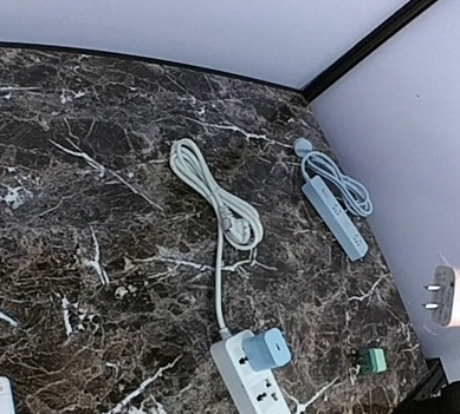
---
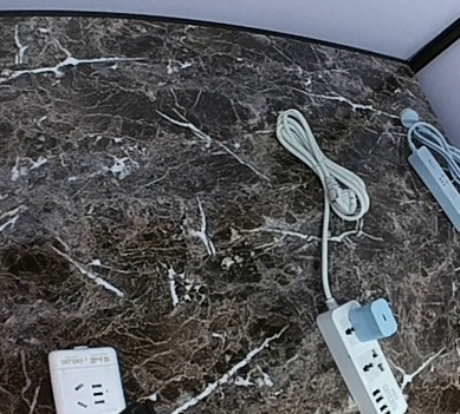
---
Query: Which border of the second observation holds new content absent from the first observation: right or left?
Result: left
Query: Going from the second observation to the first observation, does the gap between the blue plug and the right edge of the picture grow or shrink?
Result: grow
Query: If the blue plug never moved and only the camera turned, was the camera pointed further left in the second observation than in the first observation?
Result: yes
